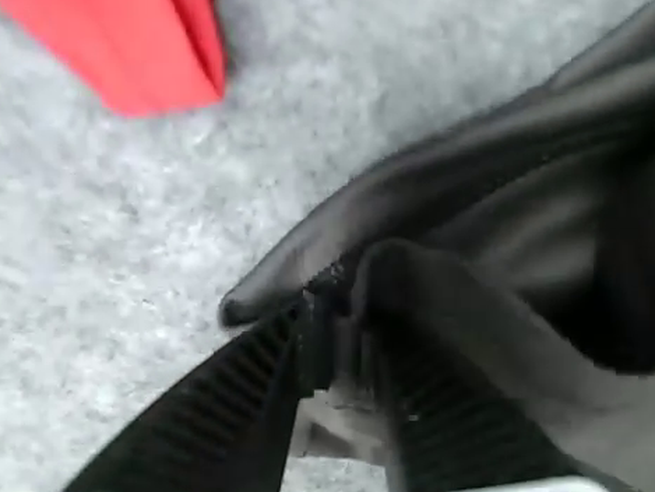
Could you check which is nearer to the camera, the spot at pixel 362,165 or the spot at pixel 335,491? the spot at pixel 362,165
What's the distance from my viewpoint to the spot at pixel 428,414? 9.5 cm
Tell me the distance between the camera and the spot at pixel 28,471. 20.0 cm
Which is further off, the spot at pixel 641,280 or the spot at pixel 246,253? the spot at pixel 246,253
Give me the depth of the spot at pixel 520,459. 8.6 cm
